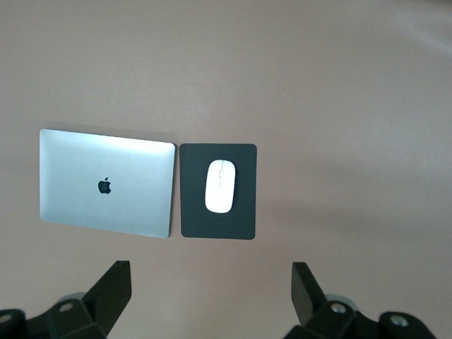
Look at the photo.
Q: Which is smaller in real life, the silver laptop or the white mouse?
A: the white mouse
Q: Using the white mouse as the anchor, say whether the silver laptop is right or left of it in the image.
A: left
